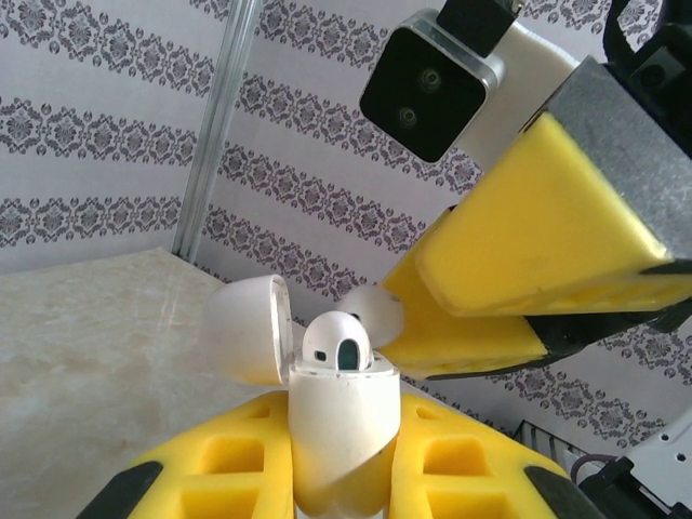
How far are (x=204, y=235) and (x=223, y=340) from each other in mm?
867

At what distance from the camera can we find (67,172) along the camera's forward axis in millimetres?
622

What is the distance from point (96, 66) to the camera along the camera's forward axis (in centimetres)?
59.5

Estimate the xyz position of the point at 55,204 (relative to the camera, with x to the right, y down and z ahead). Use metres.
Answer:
(-0.421, -0.087, 0.626)

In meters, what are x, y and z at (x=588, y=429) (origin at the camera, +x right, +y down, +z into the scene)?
(0.393, 0.262, 0.662)

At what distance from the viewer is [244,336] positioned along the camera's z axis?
0.07 meters

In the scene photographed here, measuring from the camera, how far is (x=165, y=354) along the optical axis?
54.7cm

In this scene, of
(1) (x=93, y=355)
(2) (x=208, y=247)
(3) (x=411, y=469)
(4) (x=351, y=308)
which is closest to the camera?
(3) (x=411, y=469)

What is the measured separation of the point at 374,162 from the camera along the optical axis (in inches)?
28.79

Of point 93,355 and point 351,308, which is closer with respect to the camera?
point 351,308

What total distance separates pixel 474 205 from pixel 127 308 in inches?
24.66

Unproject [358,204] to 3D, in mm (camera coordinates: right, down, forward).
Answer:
(35, -103, 755)

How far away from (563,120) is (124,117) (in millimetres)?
729

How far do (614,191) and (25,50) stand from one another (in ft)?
2.17

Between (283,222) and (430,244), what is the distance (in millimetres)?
748

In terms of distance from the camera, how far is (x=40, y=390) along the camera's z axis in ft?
1.39

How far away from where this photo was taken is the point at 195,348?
579 mm

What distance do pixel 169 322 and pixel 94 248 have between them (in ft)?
0.74

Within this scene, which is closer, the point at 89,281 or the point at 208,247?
the point at 89,281

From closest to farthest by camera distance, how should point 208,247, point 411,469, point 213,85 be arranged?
point 411,469 → point 213,85 → point 208,247

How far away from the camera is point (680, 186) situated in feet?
0.28

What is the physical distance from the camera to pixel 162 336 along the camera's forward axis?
577 mm

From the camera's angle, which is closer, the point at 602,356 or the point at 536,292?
the point at 536,292
